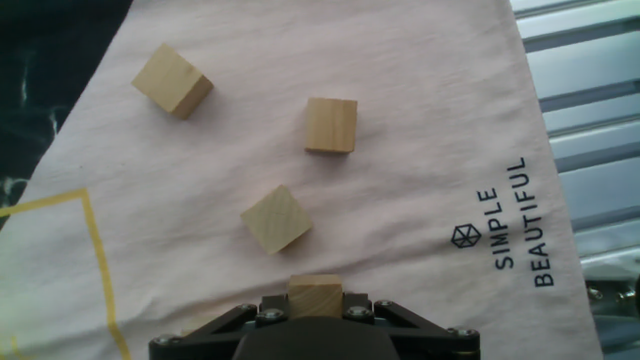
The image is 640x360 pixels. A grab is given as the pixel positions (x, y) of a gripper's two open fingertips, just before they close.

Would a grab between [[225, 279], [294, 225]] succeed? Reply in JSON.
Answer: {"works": false, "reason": "finger_hits_object"}

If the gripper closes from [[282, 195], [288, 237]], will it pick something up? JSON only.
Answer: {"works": false, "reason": "too_narrow"}

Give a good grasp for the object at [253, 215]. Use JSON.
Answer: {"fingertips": [[244, 243], [314, 191]]}

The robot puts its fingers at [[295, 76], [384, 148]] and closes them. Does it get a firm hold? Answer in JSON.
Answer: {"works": true}

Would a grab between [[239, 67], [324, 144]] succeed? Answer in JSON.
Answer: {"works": false, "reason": "finger_hits_object"}

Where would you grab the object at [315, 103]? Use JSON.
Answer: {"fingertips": [[289, 125], [369, 133]]}

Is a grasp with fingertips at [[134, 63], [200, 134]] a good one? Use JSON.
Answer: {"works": true}

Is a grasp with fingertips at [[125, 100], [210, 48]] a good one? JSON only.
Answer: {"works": true}

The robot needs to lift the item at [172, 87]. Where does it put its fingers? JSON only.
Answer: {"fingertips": [[145, 60], [212, 113]]}

